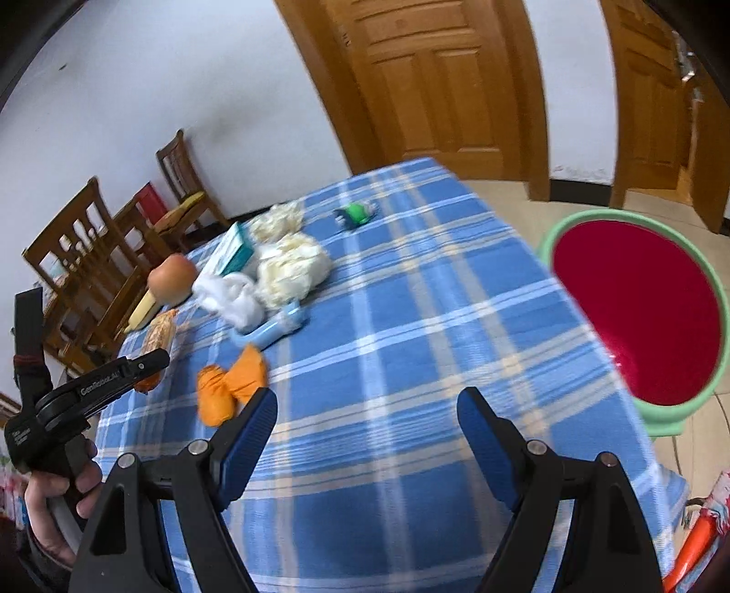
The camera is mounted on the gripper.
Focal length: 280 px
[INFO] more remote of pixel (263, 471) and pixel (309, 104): pixel (309, 104)
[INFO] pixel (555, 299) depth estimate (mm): 164
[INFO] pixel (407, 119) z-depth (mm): 1178
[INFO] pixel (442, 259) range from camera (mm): 222
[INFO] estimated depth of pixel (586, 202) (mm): 953
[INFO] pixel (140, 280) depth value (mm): 872
